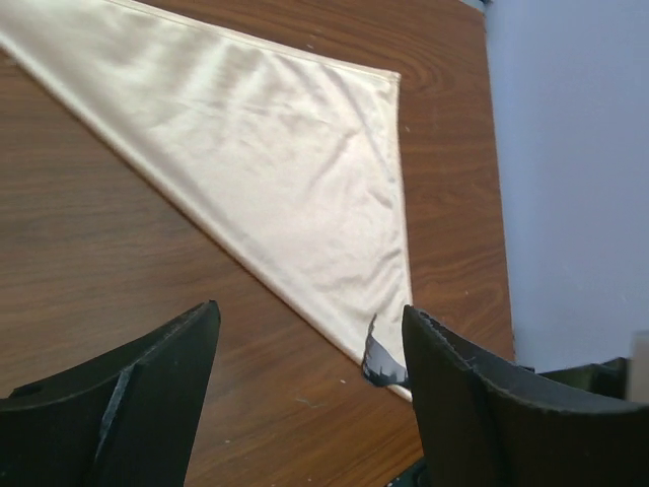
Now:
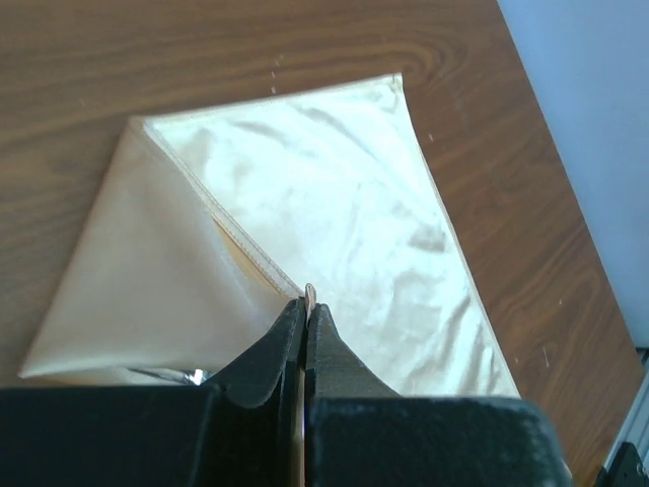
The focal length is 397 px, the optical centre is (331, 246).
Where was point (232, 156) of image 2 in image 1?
[270, 76]
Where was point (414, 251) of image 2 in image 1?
[370, 197]
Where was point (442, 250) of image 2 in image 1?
[391, 207]
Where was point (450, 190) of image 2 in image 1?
[410, 171]
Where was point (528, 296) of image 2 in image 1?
[444, 275]
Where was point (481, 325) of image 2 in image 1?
[402, 272]
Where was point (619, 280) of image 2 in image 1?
[519, 304]
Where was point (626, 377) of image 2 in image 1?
hidden
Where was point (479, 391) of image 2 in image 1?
[387, 317]
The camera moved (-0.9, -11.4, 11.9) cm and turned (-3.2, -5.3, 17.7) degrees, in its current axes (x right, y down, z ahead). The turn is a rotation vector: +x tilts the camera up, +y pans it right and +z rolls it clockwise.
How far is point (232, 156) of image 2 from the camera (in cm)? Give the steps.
In image 1: (270, 76)
Lens distortion: small
With the camera's turn undone = (270, 76) rotated by (3.2, 5.3, -17.7) degrees = (253, 74)
Disparity in y = 74 - 156 = -82 px
Pixels from centre = 74 - 246 = -172 px
Depth = (focal length × move down - pixels from centre × move ahead) / disparity = (397 × (-11.4) - (-172) × 11.9) / (-82) = (-4525.8 - (-2046.8)) / (-82) = -2479 / (-82) = 30.2 cm
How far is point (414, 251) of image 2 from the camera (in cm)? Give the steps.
In image 1: (370, 197)
Lens distortion: small
With the camera's turn undone = (370, 197) rotated by (3.2, 5.3, -17.7) degrees = (387, 158)
Disparity in y = 158 - 251 = -93 px
Pixels from centre = 158 - 246 = -88 px
Depth = (focal length × move down - pixels from centre × move ahead) / disparity = (397 × (-11.4) - (-88) × 11.9) / (-93) = (-4525.8 - (-1047.2)) / (-93) = -3478.6 / (-93) = 37.4 cm
